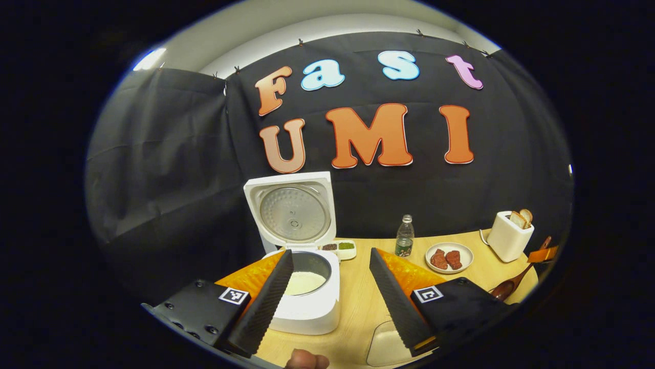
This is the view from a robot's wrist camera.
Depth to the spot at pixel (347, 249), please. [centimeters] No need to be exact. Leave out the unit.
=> 65
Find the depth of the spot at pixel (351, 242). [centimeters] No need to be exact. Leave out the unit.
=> 71
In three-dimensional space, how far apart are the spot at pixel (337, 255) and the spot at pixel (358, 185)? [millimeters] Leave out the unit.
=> 360
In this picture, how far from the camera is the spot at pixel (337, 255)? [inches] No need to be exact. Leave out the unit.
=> 24
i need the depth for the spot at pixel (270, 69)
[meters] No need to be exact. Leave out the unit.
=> 0.74
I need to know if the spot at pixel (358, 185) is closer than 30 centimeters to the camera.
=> No
